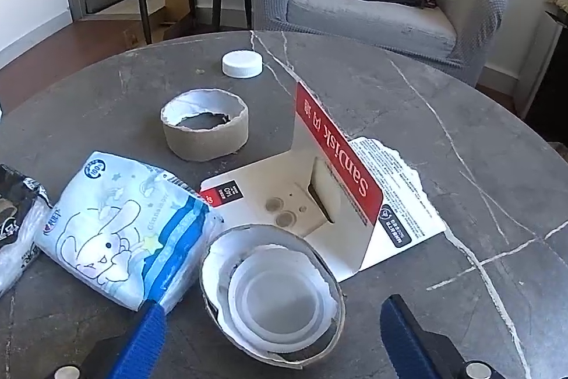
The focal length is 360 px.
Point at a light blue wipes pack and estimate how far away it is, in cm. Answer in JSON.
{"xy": [127, 230], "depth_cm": 13.5}
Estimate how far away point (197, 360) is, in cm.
12.1
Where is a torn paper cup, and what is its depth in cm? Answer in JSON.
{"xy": [273, 297], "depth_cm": 12.7}
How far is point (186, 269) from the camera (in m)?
0.129
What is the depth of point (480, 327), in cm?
12.9
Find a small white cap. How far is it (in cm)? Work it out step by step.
Location: (242, 65)
Opposite edges: (221, 64), (263, 64)
Apparent span = 263 − 221 = 42 px
Actual span ≈ 3.1 cm
Distance = focal length × actual span / apparent span = 360 × 3.1 / 42 = 26.6 cm
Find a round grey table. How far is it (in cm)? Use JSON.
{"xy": [477, 186], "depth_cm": 18.7}
